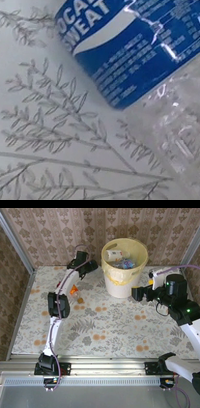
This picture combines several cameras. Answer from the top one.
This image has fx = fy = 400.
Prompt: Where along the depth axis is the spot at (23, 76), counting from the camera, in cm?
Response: The spot at (23, 76) lies at roughly 18.9 cm from the camera.

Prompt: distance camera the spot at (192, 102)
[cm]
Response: The distance between the lens and the spot at (192, 102) is 15.7 cm.

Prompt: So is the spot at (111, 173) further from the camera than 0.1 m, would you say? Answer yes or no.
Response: yes

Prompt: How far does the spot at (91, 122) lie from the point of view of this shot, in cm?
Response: In camera coordinates, the spot at (91, 122) has a depth of 19.5 cm.

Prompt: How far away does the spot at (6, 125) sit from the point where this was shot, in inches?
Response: The distance between the lens and the spot at (6, 125) is 7.2 in.

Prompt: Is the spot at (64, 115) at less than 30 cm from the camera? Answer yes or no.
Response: yes

